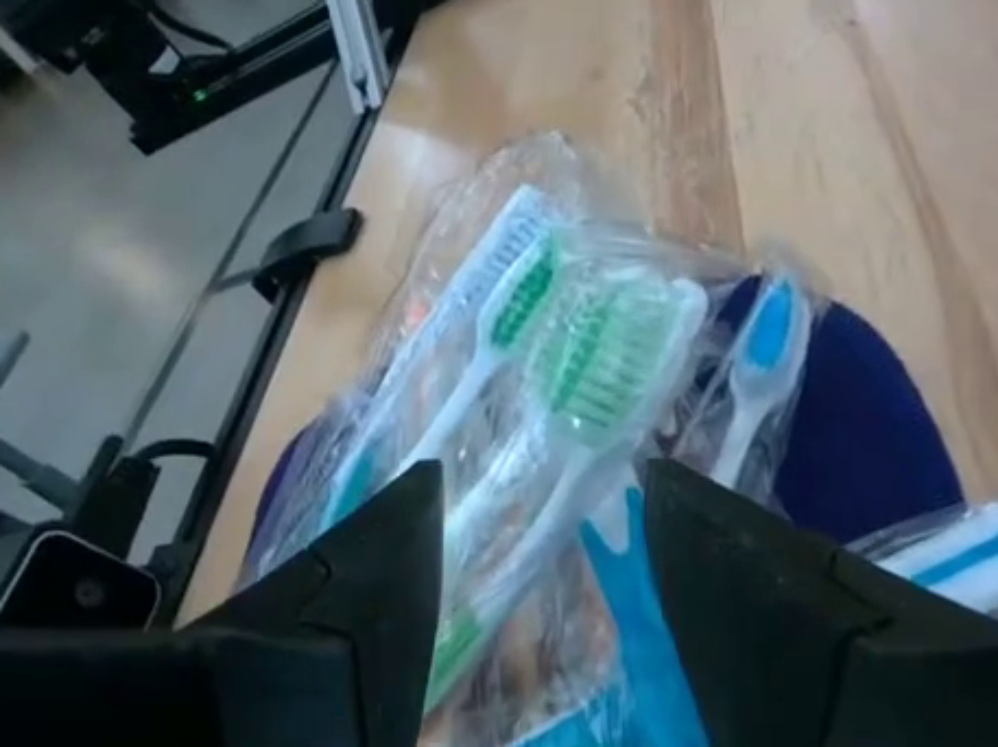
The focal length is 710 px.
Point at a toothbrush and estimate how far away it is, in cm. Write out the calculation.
Location: (771, 341)
Edge pixels: (729, 375), (794, 388)
Size in pixels = sqrt((794 - 729)**2 + (388 - 375)**2) = 66 px
Physical size ~ 1.4 cm
Distance from the camera = focal length * physical size / size in pixels = 710 * 1.4 / 66 = 15.1 cm
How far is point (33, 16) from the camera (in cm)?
49.5
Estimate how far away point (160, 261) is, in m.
2.626
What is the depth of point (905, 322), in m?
0.163
